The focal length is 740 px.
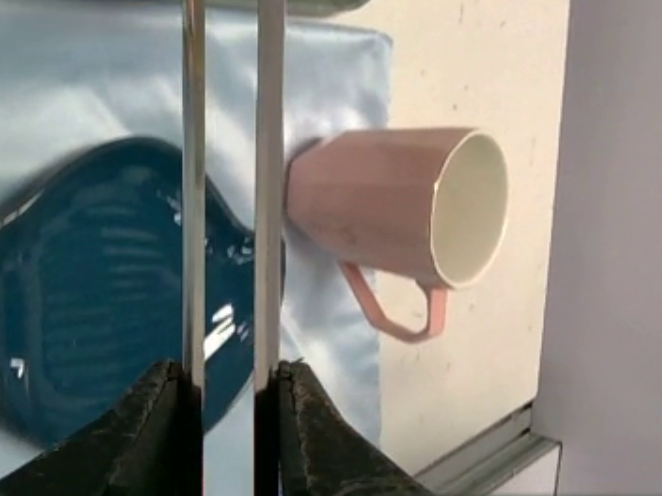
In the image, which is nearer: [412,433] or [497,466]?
[412,433]

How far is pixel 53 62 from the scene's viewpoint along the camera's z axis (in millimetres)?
315

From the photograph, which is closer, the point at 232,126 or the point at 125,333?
the point at 125,333

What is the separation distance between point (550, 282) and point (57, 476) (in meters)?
0.789

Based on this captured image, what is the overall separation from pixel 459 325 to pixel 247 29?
1.109ft

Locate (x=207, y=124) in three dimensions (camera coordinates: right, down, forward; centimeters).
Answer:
(-6.5, -6.4, 38.8)

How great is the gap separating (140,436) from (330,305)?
39.2cm

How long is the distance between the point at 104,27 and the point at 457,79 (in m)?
0.317

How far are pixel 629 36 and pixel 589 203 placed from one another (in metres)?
0.163

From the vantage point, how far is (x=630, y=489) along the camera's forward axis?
0.804m

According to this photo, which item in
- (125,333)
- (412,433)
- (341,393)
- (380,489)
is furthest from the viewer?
(412,433)

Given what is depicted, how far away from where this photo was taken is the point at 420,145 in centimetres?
38.7

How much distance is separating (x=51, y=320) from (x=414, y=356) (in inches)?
13.42

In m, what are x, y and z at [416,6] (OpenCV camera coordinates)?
(0.057, -0.164, 0.522)

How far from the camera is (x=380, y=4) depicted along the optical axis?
0.490 m

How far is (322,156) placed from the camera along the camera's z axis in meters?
0.426

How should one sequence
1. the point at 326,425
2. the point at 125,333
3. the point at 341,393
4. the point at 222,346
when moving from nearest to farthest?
the point at 326,425, the point at 125,333, the point at 222,346, the point at 341,393

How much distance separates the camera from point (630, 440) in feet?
2.613

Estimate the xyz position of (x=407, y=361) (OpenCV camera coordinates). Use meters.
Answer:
(0.058, 0.089, 0.580)

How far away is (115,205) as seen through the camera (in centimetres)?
32.4

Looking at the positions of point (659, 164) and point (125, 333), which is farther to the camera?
point (659, 164)

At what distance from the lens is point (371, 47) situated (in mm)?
472

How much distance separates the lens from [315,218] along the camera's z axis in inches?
16.74
